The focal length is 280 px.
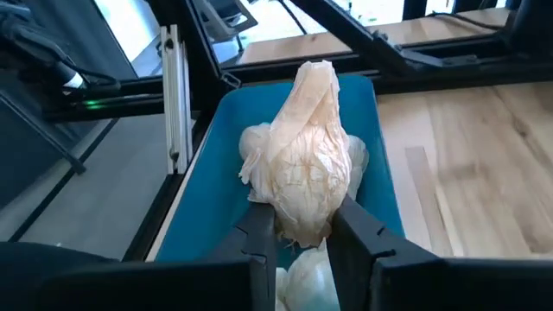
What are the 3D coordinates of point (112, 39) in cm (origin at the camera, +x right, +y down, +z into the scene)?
(-116.7, -80.6, 191.2)

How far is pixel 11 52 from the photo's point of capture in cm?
33.6

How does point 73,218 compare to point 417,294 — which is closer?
point 417,294

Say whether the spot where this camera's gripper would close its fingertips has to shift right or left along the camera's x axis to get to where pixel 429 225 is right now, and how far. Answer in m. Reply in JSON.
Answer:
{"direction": "right", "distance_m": 0.093}

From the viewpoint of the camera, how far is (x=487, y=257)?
0.18 meters

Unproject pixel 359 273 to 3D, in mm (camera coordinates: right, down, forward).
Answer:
(19, 28, 67)

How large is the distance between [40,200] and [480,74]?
1.85 m

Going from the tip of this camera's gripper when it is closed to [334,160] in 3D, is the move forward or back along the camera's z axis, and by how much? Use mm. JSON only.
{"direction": "back", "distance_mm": 18}

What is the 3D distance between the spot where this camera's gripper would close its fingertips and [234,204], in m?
0.14

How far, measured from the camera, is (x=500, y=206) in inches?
7.75

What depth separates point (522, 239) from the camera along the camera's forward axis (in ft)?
0.59

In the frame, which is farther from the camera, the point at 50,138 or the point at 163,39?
the point at 50,138

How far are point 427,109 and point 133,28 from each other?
2510 mm

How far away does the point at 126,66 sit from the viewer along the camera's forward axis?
6.649ft

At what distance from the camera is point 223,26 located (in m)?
1.57

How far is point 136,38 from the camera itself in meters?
2.23

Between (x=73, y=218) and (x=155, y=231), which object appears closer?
(x=155, y=231)

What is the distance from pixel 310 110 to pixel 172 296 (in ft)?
0.24

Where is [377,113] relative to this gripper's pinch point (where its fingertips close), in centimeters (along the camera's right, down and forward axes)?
(5.4, -4.8, 8.3)

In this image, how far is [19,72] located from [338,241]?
46.7cm

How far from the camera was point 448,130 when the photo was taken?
256 millimetres

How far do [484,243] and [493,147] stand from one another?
0.306 feet

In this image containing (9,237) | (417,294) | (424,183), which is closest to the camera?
(417,294)

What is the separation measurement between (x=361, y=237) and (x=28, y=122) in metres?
1.89

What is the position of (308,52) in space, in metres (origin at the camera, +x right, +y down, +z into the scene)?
(0.038, -0.150, 0.404)

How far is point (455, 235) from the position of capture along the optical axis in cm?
18.9

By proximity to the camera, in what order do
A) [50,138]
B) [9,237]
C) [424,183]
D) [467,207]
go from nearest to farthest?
[467,207] < [424,183] < [9,237] < [50,138]
